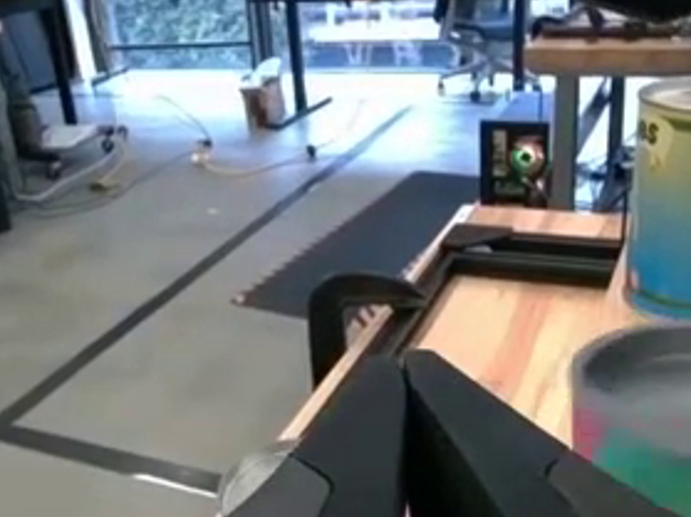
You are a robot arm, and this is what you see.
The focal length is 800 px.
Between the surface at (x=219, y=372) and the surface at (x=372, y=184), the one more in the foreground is the surface at (x=219, y=372).
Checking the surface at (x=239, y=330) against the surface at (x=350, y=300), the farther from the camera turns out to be the surface at (x=239, y=330).
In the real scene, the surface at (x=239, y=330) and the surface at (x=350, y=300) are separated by 1.8 meters, point to point.
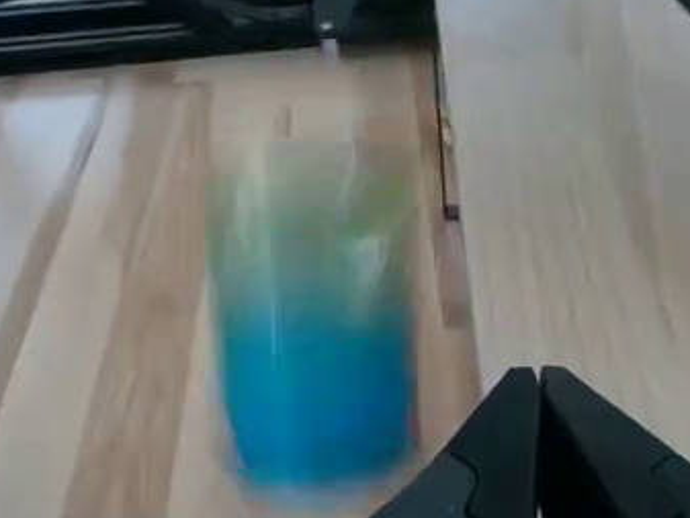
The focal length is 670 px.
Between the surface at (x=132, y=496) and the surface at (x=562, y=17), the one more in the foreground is the surface at (x=562, y=17).
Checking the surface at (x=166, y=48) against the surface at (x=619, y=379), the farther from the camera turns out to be the surface at (x=166, y=48).
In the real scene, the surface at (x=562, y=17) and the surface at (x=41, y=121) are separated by 0.4 meters, point to point.
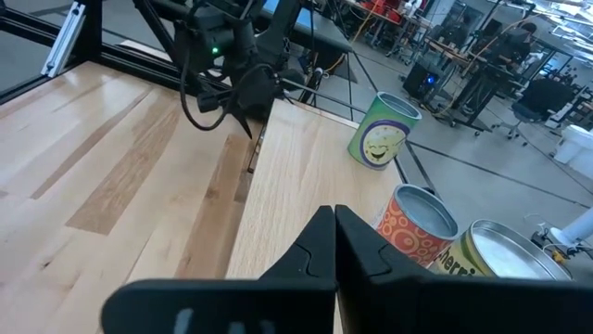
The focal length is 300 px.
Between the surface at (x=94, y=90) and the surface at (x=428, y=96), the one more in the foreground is the surface at (x=94, y=90).
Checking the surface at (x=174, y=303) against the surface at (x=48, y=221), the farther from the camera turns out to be the surface at (x=48, y=221).
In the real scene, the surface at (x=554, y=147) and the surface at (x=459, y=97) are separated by 1.6 meters, point to point.
